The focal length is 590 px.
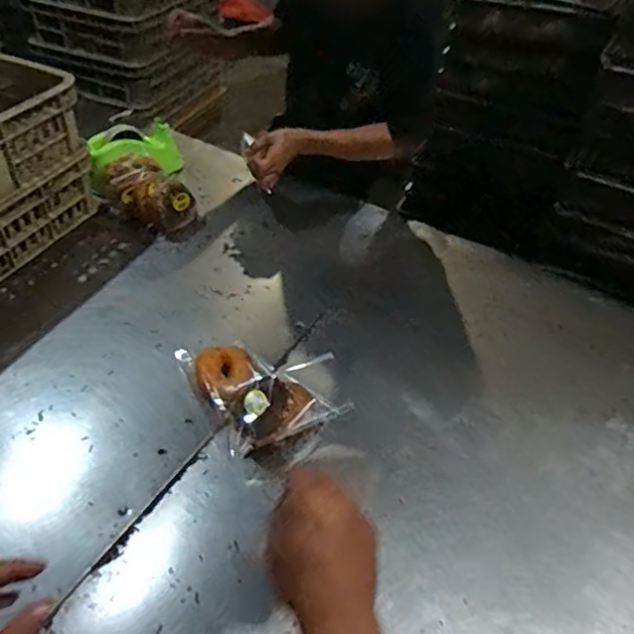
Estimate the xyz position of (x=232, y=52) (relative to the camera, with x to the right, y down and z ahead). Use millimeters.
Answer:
(-277, -862, 1931)

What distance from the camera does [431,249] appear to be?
1169 mm

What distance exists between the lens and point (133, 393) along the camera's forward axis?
885 millimetres

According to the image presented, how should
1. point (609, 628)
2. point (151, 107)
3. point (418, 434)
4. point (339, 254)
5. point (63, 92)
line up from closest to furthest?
point (609, 628)
point (418, 434)
point (63, 92)
point (339, 254)
point (151, 107)

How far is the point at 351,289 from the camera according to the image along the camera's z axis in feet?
3.445

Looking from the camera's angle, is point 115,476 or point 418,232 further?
point 418,232

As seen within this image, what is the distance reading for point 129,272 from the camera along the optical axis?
3.519 ft

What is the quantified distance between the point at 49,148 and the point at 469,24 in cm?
100.4

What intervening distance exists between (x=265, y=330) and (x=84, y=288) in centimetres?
33.9

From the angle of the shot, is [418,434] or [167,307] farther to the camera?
[167,307]

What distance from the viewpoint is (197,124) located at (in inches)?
95.31

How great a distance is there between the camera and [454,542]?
76.4 cm

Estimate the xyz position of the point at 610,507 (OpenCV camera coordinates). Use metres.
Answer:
(0.395, 0.256, 0.798)

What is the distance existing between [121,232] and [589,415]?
2.878ft

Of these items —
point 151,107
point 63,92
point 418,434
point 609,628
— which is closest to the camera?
point 609,628

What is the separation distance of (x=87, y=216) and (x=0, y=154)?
9.25 inches

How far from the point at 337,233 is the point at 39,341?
0.579 metres

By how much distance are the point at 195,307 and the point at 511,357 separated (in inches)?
20.95

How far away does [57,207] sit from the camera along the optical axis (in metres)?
1.080

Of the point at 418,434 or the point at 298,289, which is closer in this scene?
the point at 418,434

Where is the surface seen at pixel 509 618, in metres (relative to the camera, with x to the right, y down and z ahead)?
(0.225, 0.353, 0.694)

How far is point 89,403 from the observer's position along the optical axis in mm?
864

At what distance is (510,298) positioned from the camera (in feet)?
3.443
